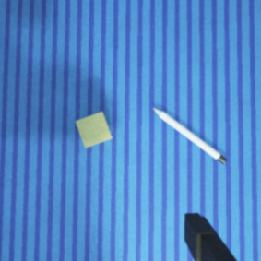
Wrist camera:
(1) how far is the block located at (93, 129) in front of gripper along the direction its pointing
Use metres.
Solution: 0.178 metres ahead.
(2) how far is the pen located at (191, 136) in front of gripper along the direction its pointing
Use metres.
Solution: 0.200 metres ahead.
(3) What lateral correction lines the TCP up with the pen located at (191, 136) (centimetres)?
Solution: 12.4 centimetres to the right, more or less.
